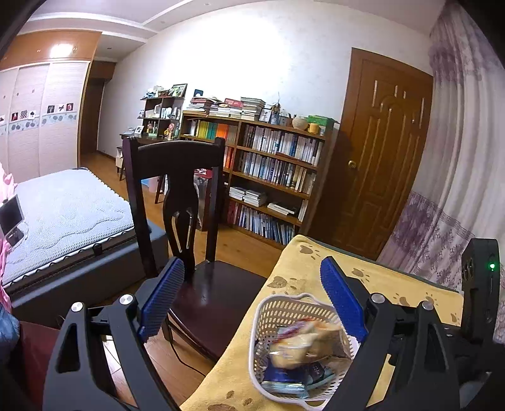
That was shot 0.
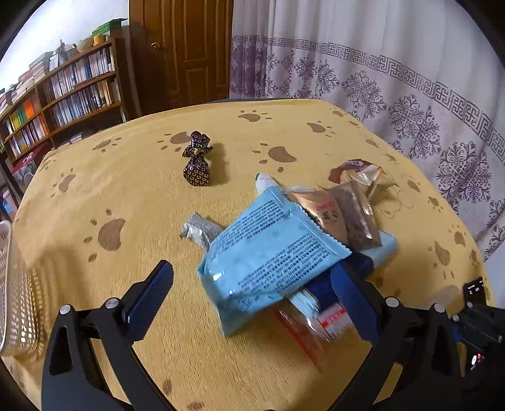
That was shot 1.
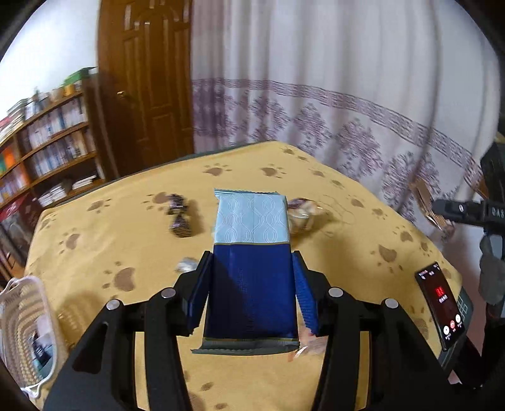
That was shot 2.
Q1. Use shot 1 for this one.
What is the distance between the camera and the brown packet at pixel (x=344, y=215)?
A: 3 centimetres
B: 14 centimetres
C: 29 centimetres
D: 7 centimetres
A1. B

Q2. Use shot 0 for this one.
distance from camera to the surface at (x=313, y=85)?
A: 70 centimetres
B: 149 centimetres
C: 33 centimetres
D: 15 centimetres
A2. B

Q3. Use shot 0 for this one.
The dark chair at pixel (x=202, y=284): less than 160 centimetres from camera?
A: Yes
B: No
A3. A

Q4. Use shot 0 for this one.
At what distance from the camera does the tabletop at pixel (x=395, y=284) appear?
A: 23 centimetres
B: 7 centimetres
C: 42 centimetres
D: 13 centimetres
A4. C

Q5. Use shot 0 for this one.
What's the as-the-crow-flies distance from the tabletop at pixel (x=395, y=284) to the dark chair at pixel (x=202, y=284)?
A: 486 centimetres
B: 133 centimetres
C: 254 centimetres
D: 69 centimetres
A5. D

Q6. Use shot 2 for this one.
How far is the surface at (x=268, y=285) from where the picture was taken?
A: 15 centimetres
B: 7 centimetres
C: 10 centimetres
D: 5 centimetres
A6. C

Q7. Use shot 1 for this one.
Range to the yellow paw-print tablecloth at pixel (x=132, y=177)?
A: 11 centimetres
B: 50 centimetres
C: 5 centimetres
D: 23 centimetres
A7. D

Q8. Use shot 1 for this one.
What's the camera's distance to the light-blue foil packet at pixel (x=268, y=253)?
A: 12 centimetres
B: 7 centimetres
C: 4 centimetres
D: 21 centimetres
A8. A

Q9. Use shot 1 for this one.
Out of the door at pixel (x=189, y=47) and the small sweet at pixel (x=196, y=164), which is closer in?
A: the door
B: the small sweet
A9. B

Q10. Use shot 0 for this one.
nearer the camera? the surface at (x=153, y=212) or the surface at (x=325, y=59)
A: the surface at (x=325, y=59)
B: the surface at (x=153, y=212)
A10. A

